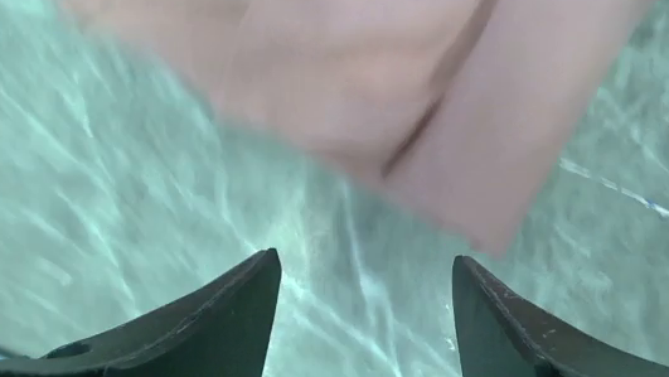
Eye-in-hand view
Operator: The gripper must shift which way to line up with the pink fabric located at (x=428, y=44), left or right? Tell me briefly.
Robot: I'd say right.
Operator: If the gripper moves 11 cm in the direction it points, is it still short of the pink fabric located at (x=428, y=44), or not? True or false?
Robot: true
